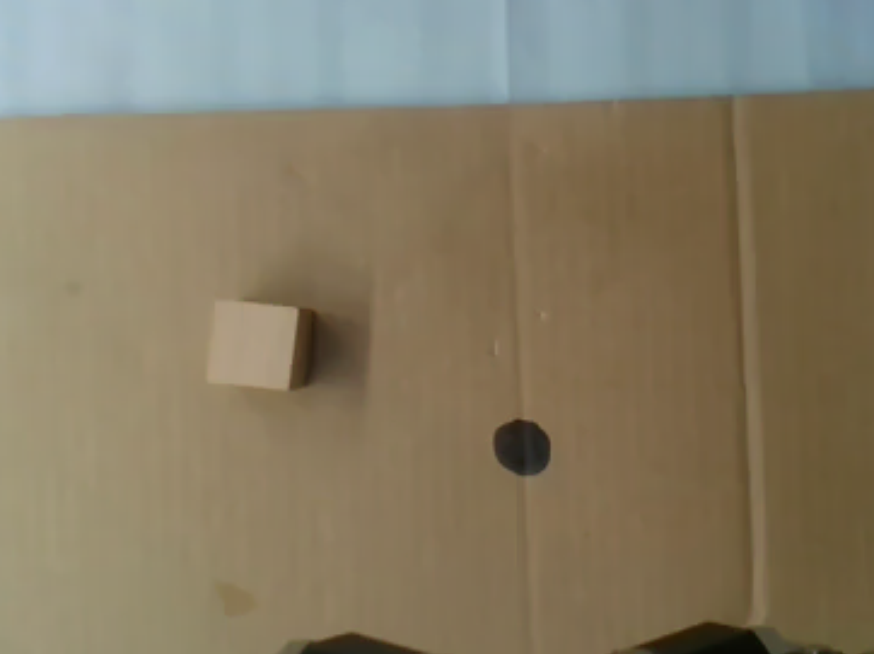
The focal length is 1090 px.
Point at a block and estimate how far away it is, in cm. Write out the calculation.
Location: (261, 334)
Edge pixels: (210, 341), (309, 351)
Size in the image = √((309 − 210)² + (351 − 341)²) = 100 px
Physical size ≈ 3.4 cm
Depth = focal length × physical size / size in the image = 1090 × 3.4 / 100 = 37.1 cm
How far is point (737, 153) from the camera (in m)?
0.417
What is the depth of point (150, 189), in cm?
41.3
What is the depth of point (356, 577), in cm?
41.2
